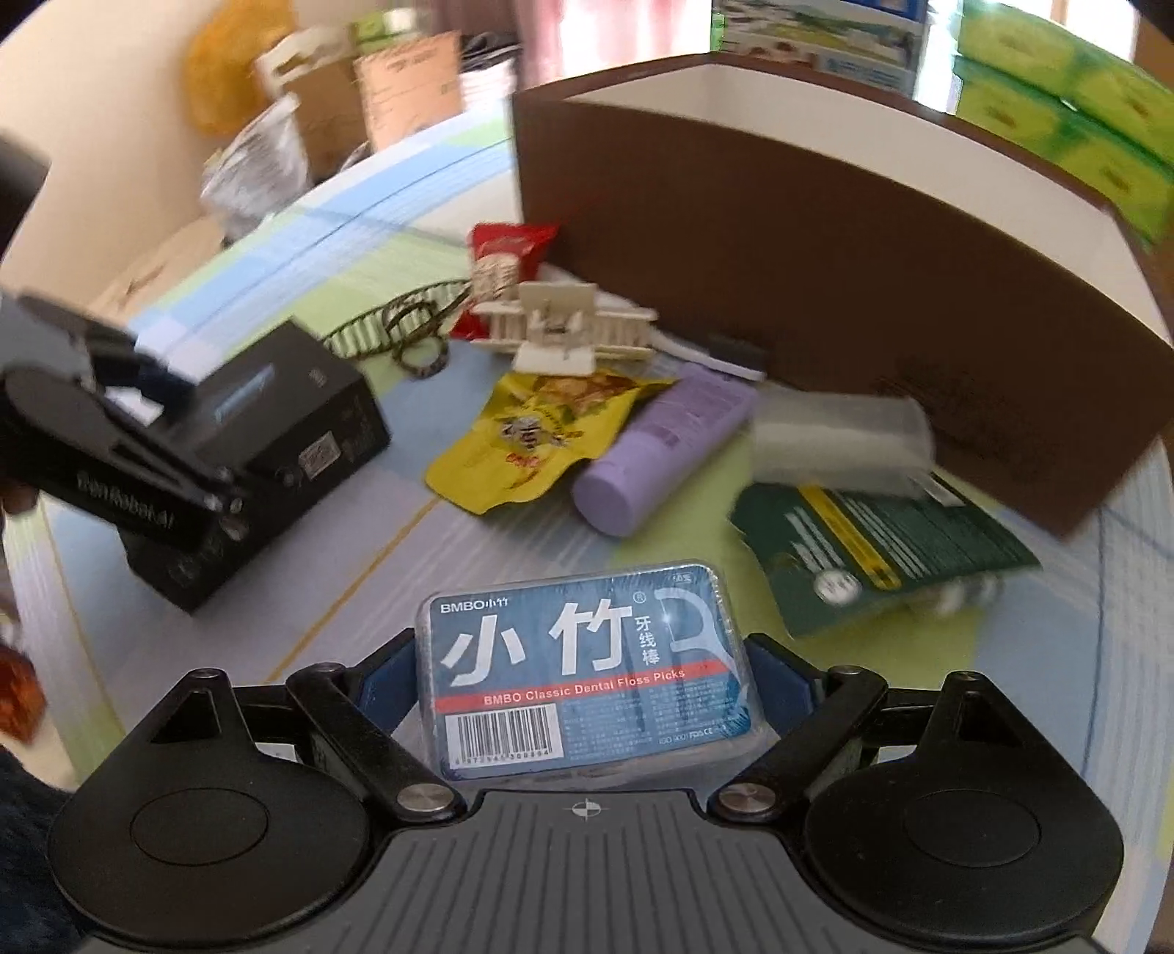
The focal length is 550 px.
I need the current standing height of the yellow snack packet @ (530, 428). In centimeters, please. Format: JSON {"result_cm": 3.2}
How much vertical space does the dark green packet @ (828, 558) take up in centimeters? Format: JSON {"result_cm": 3.9}
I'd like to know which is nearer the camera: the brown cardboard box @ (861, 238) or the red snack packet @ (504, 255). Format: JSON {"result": "brown cardboard box"}
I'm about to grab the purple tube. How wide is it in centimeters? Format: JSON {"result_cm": 3.0}
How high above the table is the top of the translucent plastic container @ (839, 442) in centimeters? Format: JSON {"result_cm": 4.0}
